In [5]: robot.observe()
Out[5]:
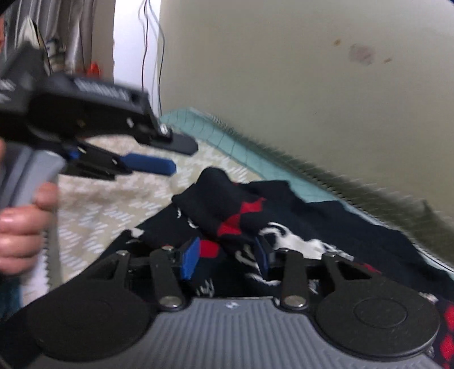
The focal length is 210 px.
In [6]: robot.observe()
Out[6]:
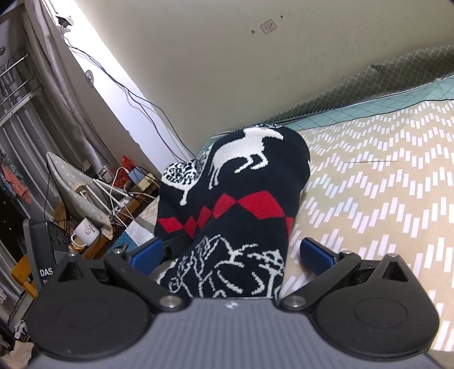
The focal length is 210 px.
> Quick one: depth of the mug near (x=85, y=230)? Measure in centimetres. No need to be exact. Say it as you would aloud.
Sixty-three centimetres.
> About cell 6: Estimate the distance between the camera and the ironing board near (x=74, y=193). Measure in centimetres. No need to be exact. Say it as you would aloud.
Sixty-two centimetres.
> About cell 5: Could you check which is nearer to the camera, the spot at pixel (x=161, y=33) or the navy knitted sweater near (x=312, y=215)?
The navy knitted sweater near (x=312, y=215).
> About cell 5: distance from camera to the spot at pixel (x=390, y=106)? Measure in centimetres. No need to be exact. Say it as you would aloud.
Twenty-one centimetres.
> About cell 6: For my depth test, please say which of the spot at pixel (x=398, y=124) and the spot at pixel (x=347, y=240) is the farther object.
The spot at pixel (x=398, y=124).
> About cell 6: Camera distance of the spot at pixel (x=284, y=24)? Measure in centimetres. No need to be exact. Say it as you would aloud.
Thirty-two centimetres.
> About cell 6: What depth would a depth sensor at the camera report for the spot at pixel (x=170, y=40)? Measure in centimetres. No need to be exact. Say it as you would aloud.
Forty-eight centimetres.
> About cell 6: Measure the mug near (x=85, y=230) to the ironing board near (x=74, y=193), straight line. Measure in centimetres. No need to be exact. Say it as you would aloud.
Fourteen centimetres.
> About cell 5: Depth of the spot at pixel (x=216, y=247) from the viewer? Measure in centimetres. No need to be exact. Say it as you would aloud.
Nineteen centimetres.
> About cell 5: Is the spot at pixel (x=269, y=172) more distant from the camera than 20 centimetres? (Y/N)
Y.
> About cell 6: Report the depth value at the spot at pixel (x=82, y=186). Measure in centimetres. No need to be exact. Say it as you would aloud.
Sixty-six centimetres.
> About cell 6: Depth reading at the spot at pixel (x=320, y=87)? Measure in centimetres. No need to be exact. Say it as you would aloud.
Thirty-eight centimetres.
